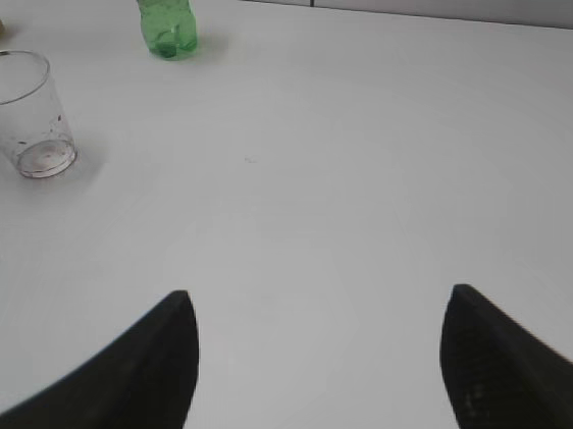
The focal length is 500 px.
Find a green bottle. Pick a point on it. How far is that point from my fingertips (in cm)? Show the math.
Where the fingertips would meet: at (323, 331), depth ≈ 12.1 cm
Green bottle: at (168, 28), depth ≈ 54.1 cm
Ahead = object depth - fingertip depth = 54.1 - 12.1 = 42.0 cm
Right of the fingertips ≈ -17.0 cm
Down from the fingertips ≈ -23.8 cm
Straight-line distance = √(ahead² + right² + down²) = √(42.0² + (-17.0)² + (-23.8)²) = 51.2 cm
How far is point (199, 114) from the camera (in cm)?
50.4
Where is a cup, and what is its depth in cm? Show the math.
Pixel: (37, 143)
Edges: (38, 54), (38, 177)
Span in pixels = 177 - 54 = 123 px
Physical span ≈ 10.2 cm
Depth = focal length × physical span / span in pixels = 500 × 10.2 / 123 = 41.5 cm
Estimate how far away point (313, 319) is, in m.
0.360
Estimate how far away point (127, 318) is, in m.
0.358
